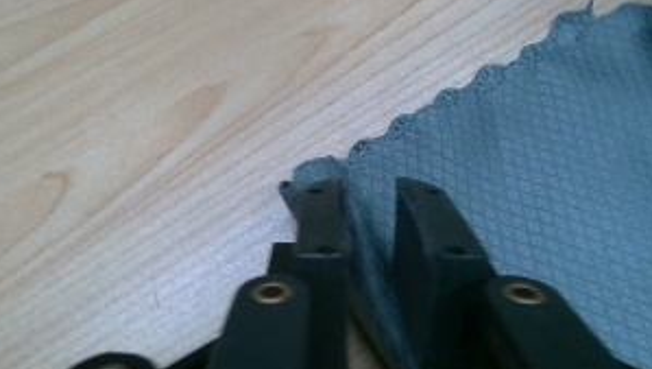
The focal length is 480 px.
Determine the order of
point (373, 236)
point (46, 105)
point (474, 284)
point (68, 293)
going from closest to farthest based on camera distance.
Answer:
point (474, 284) < point (373, 236) < point (68, 293) < point (46, 105)

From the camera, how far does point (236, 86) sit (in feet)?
0.46

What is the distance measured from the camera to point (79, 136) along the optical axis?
138mm

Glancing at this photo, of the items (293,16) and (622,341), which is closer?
(622,341)

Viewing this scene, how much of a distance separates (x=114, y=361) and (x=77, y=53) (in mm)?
123

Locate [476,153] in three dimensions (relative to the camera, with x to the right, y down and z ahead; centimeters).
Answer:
(3.3, -0.7, 10.5)

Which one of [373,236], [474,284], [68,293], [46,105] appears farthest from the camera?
[46,105]

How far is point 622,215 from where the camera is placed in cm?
9.6

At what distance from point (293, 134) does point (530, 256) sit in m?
0.07

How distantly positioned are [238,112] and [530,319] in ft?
0.32

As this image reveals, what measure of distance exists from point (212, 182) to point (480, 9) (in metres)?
0.09

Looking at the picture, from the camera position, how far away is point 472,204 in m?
0.10

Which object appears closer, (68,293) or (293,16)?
(68,293)

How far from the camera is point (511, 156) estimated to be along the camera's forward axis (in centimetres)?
10.4

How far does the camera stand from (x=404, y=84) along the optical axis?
0.438 feet

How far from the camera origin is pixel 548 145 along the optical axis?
10.4 centimetres

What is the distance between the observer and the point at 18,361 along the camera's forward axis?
0.11 metres

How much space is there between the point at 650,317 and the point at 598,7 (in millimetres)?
93

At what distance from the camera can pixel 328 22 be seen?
146 millimetres

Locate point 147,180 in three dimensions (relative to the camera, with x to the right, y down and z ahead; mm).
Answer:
(-49, -1, 129)

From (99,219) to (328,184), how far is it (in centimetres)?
6.8

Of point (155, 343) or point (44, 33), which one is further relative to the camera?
point (44, 33)

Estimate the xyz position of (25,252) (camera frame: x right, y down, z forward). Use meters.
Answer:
(-0.080, 0.018, 0.124)
